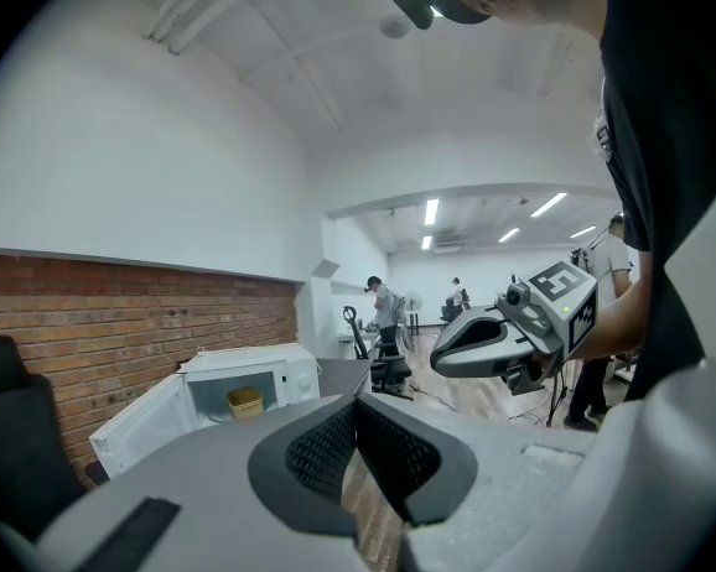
Prompt: What's the distance from my viewpoint to the point at column 327, row 290? (in feet) Just the number.
Response: 6.5

Prompt: I need to know if the point at column 421, row 320 is closer than 40ft to the camera. Answer yes or no.
Response: yes

Prompt: Check which of the point at column 263, row 183 and the point at column 413, row 281 is farther from the camera.
Response: point at column 413, row 281

Prompt: What's the length of the vector from the point at column 421, row 320 to the point at column 263, row 183? (in feet) Just the number.
Response: 16.2

Prompt: Determine whether the point at column 423, row 359 or the point at column 279, row 379 is closer to the camera.
Response: point at column 279, row 379

Prompt: I'd like to know the distance between the point at column 413, row 281 and the point at column 462, row 258. (in feet) Just the number.
Response: 5.2

Prompt: Less than 30ft between the lens and the point at column 462, row 258? Answer yes or no.
Response: yes

Prompt: In three-dimensional space, how far apart are the point at column 423, row 359 and the point at column 279, row 379? (in feet) Just the number.
Response: 10.3

